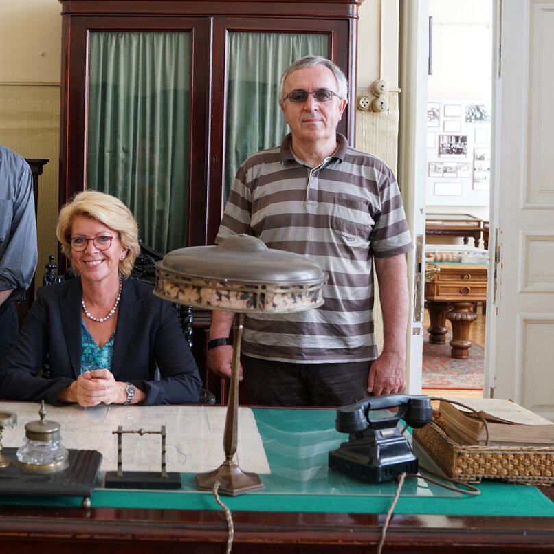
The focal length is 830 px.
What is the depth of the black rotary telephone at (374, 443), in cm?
173.5
